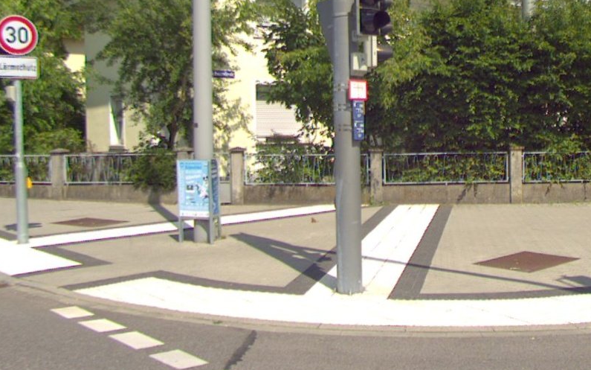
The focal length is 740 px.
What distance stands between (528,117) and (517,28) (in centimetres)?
200

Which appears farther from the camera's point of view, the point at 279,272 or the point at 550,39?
the point at 550,39

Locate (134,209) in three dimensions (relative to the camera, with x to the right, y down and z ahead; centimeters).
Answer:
(-334, 49, 1634)

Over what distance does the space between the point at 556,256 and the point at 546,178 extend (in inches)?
284

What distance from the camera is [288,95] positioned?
16225 millimetres

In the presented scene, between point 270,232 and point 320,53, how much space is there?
5.05 meters

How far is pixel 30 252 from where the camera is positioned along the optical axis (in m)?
11.3

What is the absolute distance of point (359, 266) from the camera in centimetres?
910

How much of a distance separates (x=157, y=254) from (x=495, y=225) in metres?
5.54

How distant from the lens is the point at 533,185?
16.0 metres

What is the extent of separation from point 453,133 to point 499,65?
1.76 m

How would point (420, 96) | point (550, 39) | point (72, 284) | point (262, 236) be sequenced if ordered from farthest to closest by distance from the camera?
point (420, 96), point (550, 39), point (262, 236), point (72, 284)

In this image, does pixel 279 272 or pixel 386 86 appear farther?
pixel 386 86

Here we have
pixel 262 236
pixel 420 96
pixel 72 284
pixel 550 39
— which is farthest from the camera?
pixel 420 96

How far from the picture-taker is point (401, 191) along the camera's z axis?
16.3 m

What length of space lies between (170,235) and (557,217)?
6.89m

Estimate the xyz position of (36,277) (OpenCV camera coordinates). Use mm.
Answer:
(-3037, 1045, 9356)

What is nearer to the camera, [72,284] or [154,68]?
[72,284]

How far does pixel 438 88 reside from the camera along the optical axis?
50.2 feet

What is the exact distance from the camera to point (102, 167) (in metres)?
19.0

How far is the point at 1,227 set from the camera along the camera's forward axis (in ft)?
46.7

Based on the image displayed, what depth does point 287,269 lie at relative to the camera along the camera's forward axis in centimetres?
898

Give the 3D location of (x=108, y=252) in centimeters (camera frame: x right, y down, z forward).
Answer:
(-262, 92, 1106)
